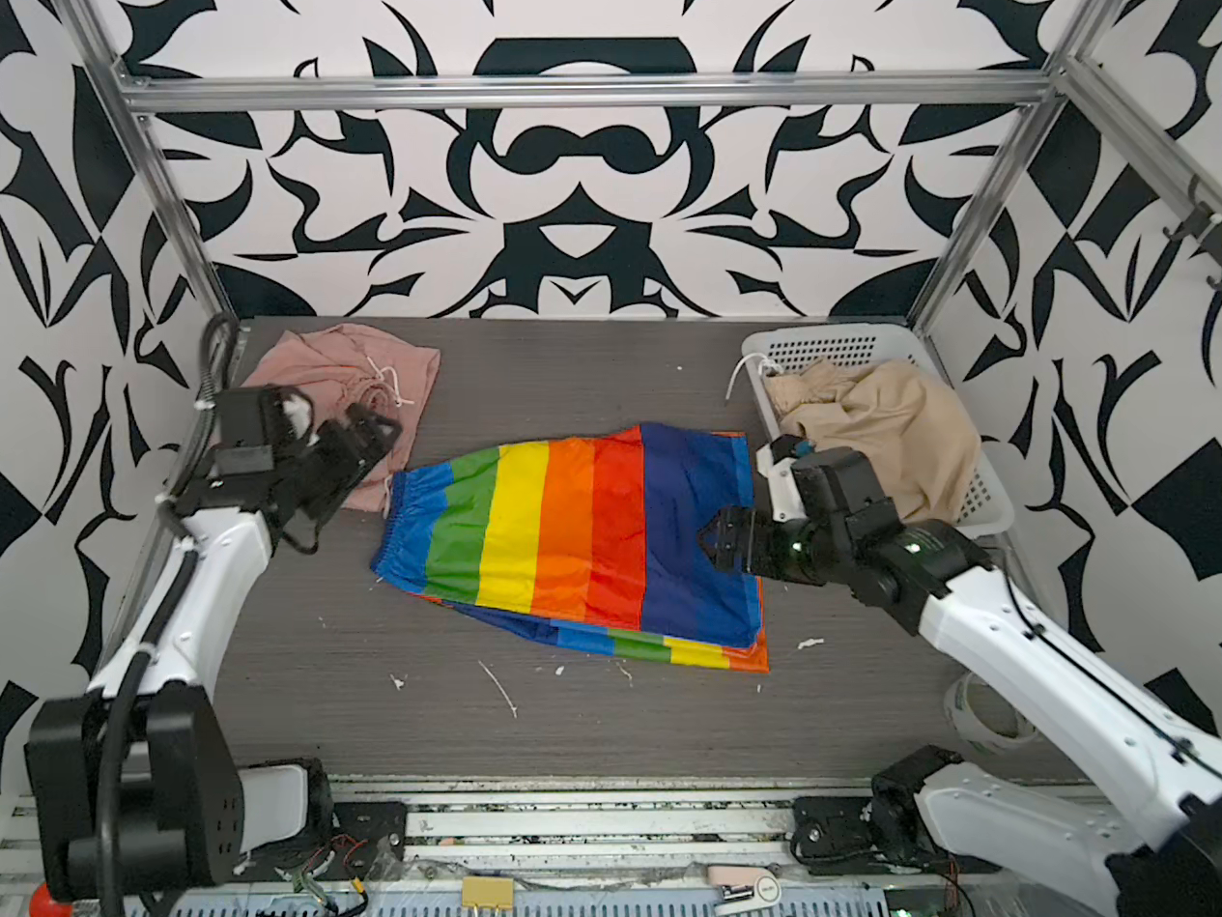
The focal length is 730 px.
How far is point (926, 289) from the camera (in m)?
1.234
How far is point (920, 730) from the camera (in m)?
0.833
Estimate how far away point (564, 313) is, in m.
1.274
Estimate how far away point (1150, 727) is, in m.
0.442
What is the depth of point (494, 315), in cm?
127.4
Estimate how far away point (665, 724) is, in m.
0.839
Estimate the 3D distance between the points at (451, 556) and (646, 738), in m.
0.309
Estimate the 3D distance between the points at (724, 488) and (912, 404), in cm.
29.0
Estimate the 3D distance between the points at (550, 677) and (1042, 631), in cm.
52.8
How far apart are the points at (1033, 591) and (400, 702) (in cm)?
84.5
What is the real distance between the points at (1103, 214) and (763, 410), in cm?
47.2
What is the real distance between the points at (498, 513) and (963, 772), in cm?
55.2
